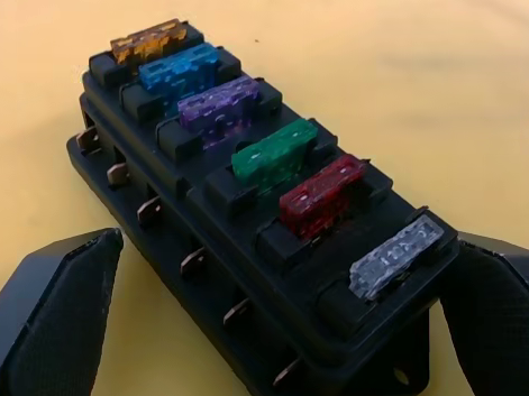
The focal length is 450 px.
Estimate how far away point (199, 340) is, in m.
0.098
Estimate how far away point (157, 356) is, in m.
0.094
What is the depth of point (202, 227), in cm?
9.1
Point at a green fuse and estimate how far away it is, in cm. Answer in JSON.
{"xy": [268, 163], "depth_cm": 8.7}
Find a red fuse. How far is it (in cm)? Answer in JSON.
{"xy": [311, 208], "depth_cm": 7.9}
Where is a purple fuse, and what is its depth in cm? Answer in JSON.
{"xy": [218, 112], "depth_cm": 9.8}
